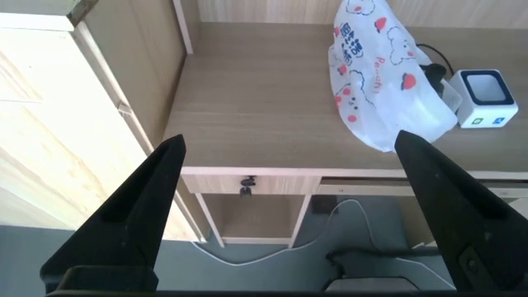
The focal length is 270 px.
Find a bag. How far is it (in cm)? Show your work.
Position in the image: (389, 102)
Endpoints: (335, 99), (415, 56)
Size in the image = √((415 - 335)² + (99 - 56)²) = 91 px
Actual size ≈ 15.7 cm
Distance = focal length × actual size / size in the image = 270 × 15.7 / 91 = 46.6 cm
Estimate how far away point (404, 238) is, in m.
1.141
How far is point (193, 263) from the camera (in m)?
1.074
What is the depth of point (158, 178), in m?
0.099
